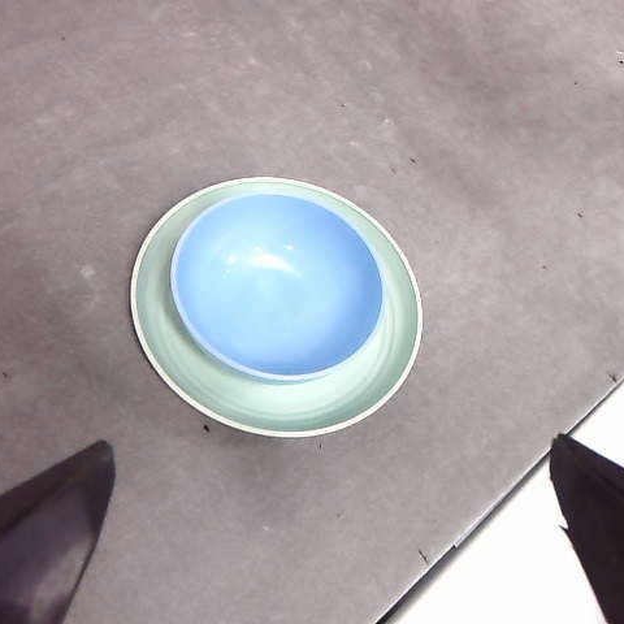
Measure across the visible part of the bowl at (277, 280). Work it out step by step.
True size ≈ 14.2 cm
Opposite edges: (172, 287), (382, 287)
Size in pixels = 382 - 172 = 210 px
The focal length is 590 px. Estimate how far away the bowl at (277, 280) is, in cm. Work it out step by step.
Distance from the camera = focal length × true size / size in pixels = 590 × 14.2 / 210 = 39.9 cm
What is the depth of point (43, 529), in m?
0.097
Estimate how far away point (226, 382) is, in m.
0.375
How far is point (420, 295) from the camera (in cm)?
46.7
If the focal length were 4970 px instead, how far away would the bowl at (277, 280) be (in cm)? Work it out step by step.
Distance from the camera = focal length × true size / size in pixels = 4970 × 14.2 / 210 = 336.1 cm
